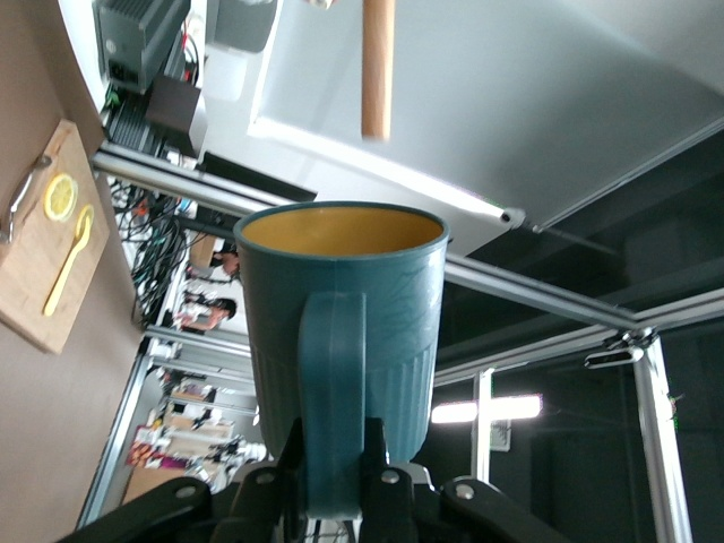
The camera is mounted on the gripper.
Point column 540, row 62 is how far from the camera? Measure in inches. roughly 108.2 inches
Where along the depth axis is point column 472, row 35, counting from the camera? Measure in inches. roughly 102.6 inches
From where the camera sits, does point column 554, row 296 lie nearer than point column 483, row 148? yes
